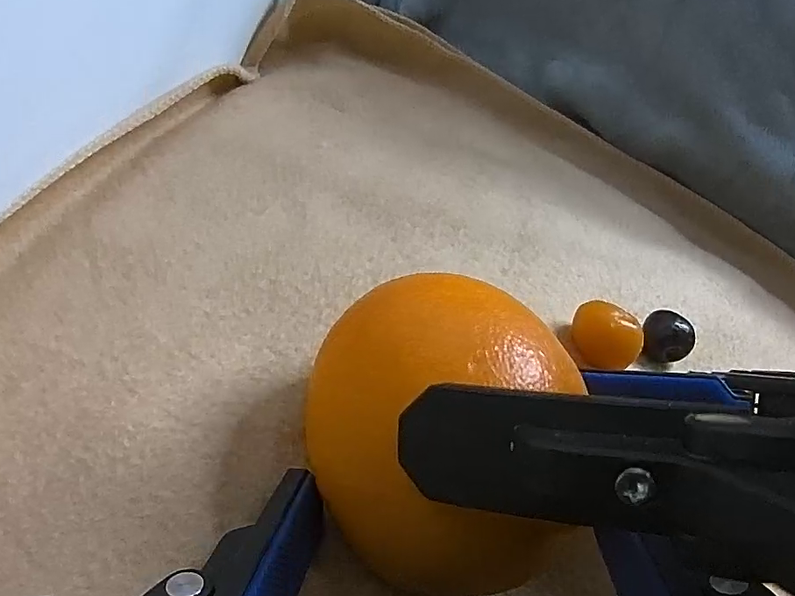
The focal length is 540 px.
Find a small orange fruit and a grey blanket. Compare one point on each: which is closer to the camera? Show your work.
Small orange fruit: pixel (604, 335), depth ~ 19.0 cm
Grey blanket: pixel (663, 10), depth ~ 24.2 cm
Comparison: 19.0 < 24.2
Closer to the camera: small orange fruit
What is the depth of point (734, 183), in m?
0.286
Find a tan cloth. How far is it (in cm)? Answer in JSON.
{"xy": [83, 406], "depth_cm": 10.8}
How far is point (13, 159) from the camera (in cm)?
10.9
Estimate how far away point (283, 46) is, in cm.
23.7
